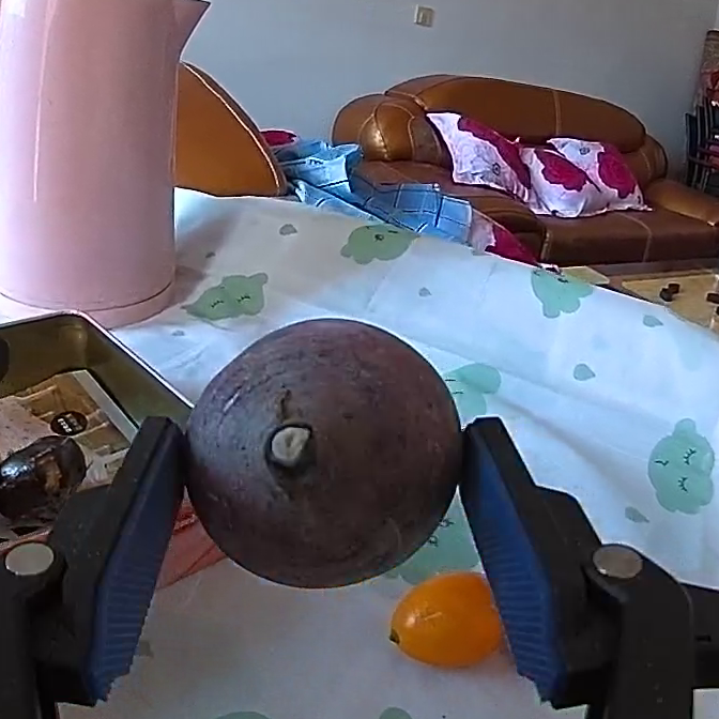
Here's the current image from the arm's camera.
If a hand at the photo's centre retreats from the pink kettle, does it go right or left? Answer: Right
From the camera's view, the orange at 444,623 is not on which side of the pink kettle: right or left? Answer: Left
Suppose a light puff of air blows the large round purple-brown fruit at 324,440 slightly toward the camera's right. Do the large round purple-brown fruit at 324,440 and the orange at 444,623 end up closer together or further apart? Answer: Closer together
To make the orange at 444,623 as far from the camera as the large round purple-brown fruit at 324,440, which way would the orange at 444,623 need to move, away from the camera or toward the camera? Answer: Toward the camera
Someone says the orange at 444,623 is farther from the camera than the pink kettle. Are they right? Answer: No
Suppose a depth sensor's output is colored so far things are bright and near things are dark. Which of the pink kettle or the large round purple-brown fruit at 324,440 shows up darker? Answer: The large round purple-brown fruit
